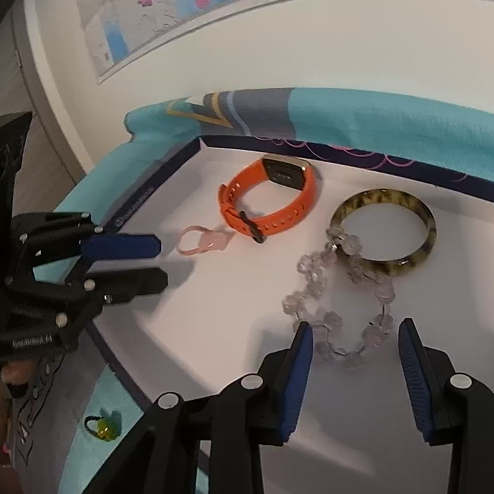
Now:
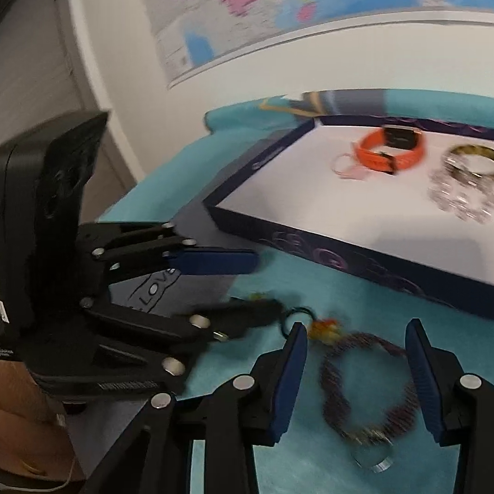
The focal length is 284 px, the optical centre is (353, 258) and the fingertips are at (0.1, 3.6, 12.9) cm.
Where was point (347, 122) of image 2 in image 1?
[230, 145]
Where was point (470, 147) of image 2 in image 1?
[381, 192]
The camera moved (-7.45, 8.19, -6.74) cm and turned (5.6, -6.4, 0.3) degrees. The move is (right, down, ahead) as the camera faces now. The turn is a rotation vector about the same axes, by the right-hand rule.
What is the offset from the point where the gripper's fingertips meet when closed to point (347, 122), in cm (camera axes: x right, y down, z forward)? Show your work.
In image 1: (230, 145)
Lens distortion: too large to triangulate
Depth by eye ~ 30.7 cm
Right of the camera ~ -0.8 cm
Down from the camera ~ -16.0 cm
Offset = (right, down, depth) - fingertips = (-0.8, -16.0, 30.7) - (0.1, 3.6, 12.9) = (-0.9, -19.6, 17.8) cm
Would closing now pinch that exact spot? no
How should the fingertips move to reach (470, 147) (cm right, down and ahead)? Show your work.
In image 1: (381, 192)
Lens distortion: too large to triangulate
Depth by eye ~ 24.7 cm
Right of the camera ~ 11.4 cm
Down from the camera ~ -10.9 cm
Offset = (right, down, depth) - fingertips = (11.4, -10.9, 24.7) - (0.1, 3.6, 12.9) = (11.3, -14.5, 11.8) cm
Would closing now pinch that exact spot? no
